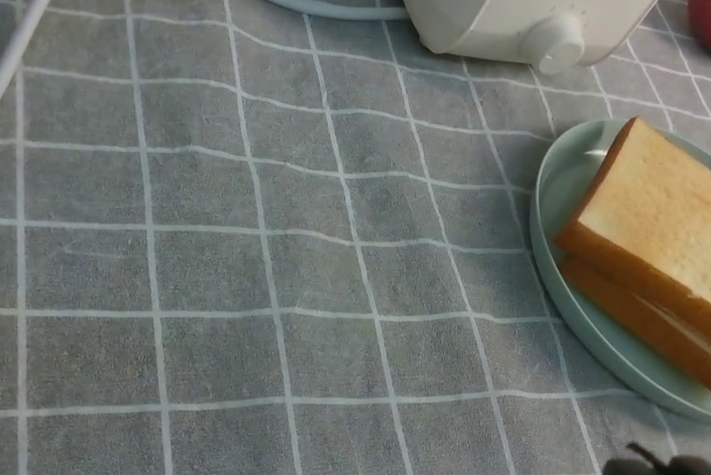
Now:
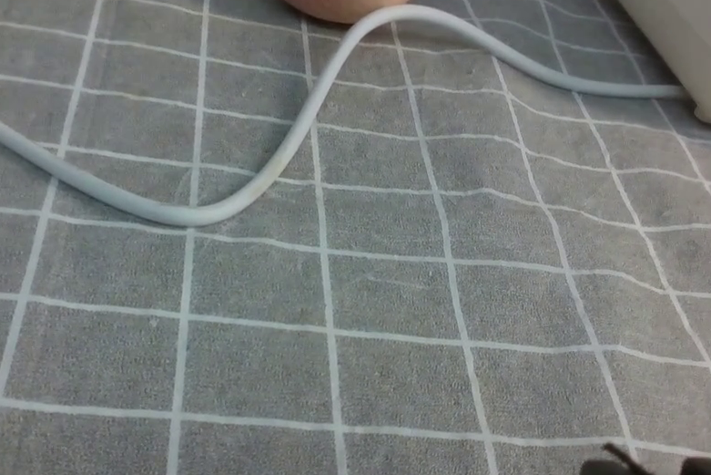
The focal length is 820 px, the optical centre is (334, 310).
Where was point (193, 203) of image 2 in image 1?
out of view
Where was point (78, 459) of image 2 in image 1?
out of view
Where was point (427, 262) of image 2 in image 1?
[127, 229]
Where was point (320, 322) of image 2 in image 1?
[12, 303]
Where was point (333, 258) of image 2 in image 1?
[30, 231]
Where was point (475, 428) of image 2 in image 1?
[154, 398]
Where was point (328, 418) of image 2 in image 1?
[12, 405]
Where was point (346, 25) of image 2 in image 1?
out of view
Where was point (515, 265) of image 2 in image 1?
[213, 228]
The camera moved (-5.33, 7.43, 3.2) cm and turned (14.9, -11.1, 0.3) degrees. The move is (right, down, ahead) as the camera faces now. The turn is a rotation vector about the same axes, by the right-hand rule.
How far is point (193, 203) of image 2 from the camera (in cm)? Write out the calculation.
Same point in image 1: out of view, so can't triangulate
Depth ~ 30.2 cm
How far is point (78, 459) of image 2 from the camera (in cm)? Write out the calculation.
Same point in image 1: out of view, so can't triangulate
Depth ~ 22.2 cm
